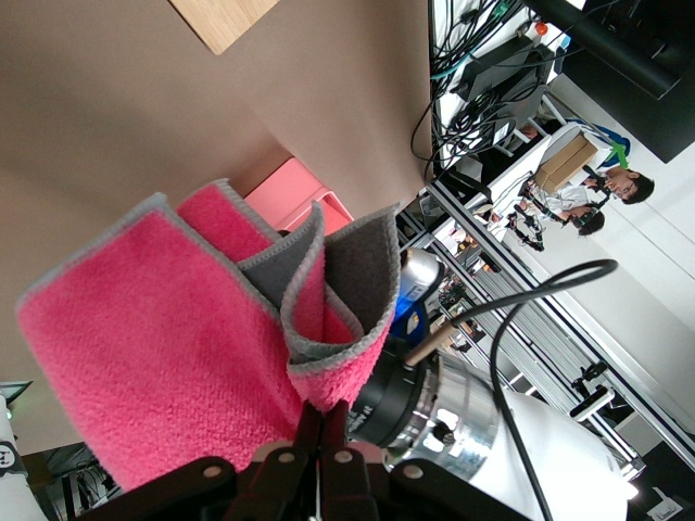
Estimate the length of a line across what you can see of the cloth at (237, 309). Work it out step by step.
Real span: about 16.0 cm
Endpoints: (65, 409), (392, 220)
Span in the image = sqrt((392 - 65)^2 + (409 - 220)^2) = 378 px
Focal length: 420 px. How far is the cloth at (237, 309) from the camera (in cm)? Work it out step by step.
Depth = focal length * real span / span in the image = 420 * 16.0 / 378 = 17.8 cm
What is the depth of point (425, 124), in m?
1.04
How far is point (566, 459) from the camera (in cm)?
27.7
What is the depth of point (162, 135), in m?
0.55
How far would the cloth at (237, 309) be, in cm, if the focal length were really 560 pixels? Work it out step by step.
Depth = focal length * real span / span in the image = 560 * 16.0 / 378 = 23.7 cm
